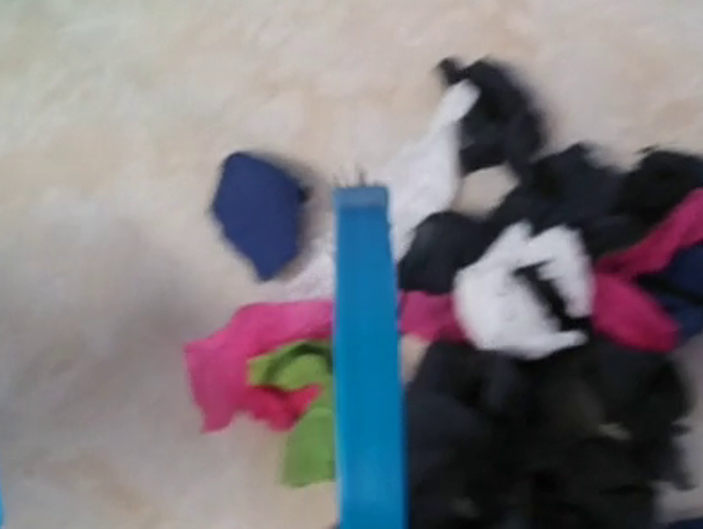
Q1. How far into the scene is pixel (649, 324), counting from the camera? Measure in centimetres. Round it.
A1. 28 cm.

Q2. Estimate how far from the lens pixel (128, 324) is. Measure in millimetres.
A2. 376 mm.

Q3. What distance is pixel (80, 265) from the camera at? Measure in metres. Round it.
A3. 0.40 m.

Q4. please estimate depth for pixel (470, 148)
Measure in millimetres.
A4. 358 mm.

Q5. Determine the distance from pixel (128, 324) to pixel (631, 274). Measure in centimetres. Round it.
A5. 20 cm.

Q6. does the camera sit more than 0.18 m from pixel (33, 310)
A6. Yes.

